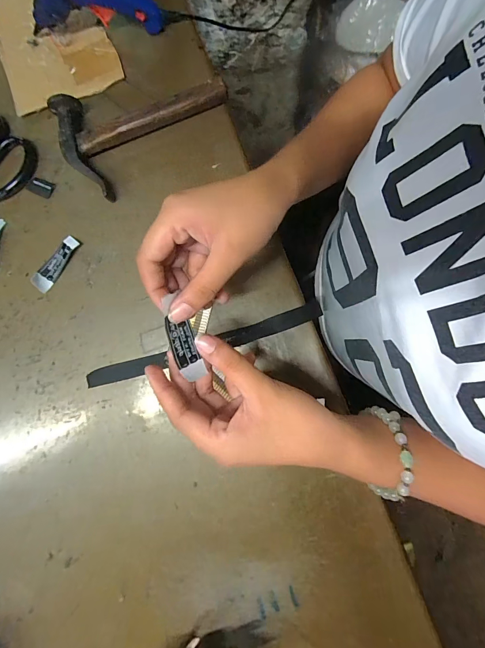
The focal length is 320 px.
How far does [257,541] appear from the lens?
324 millimetres

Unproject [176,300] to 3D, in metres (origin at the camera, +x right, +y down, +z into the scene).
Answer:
(-0.043, -0.019, 0.214)

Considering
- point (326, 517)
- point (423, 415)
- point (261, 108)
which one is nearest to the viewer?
point (423, 415)

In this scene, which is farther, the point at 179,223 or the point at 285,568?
the point at 285,568

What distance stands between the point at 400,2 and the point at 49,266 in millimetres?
736

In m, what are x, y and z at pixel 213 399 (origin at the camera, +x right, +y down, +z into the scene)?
(-0.022, 0.054, 0.265)

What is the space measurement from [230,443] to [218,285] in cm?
10.1

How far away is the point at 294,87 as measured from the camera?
60.3 cm

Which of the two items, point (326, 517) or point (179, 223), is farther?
point (326, 517)

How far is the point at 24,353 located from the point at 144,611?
25.5 centimetres

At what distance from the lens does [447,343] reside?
7.43 inches

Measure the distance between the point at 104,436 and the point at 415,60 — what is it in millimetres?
418

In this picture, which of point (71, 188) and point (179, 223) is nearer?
point (179, 223)

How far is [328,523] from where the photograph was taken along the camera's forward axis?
0.323 metres

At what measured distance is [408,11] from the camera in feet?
0.708

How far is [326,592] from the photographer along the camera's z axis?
0.324 m

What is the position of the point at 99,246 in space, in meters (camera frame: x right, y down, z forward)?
(-0.151, -0.087, 0.338)

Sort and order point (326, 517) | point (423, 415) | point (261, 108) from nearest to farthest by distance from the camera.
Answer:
point (423, 415)
point (326, 517)
point (261, 108)

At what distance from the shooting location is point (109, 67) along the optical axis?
0.334 metres

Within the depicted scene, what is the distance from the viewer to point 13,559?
0.339 m

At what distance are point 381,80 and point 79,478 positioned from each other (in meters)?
0.465

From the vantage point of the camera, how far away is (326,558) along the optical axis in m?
0.322

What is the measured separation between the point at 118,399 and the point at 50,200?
224mm
